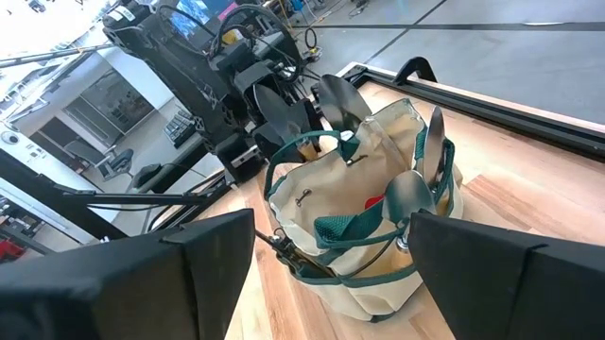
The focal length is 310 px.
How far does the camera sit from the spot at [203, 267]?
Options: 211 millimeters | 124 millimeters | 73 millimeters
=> 73 millimeters
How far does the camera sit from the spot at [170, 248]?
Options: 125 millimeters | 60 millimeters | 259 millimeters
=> 60 millimeters
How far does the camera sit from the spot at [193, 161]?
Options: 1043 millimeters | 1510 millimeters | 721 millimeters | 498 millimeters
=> 1043 millimeters
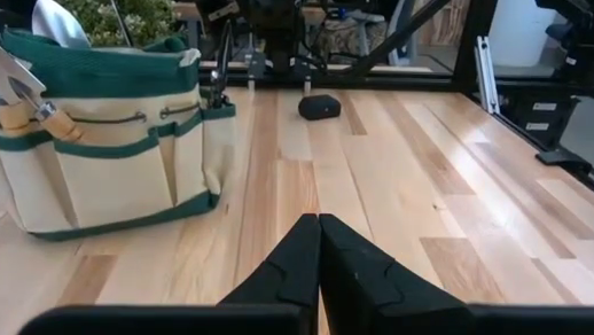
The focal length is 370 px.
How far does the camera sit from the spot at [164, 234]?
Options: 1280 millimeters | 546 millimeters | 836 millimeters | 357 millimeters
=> 357 millimeters
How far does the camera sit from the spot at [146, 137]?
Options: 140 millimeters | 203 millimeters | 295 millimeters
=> 295 millimeters
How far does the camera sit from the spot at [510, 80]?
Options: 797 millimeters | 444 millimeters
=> 797 millimeters
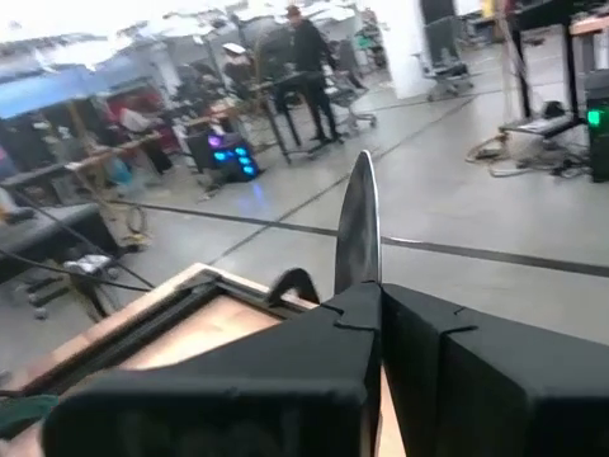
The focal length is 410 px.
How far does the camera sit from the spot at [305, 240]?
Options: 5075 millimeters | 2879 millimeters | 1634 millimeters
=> 2879 millimeters
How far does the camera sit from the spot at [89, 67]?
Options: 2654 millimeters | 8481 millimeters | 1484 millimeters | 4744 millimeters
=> 4744 millimeters
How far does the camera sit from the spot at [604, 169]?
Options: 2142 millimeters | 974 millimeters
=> 2142 millimeters
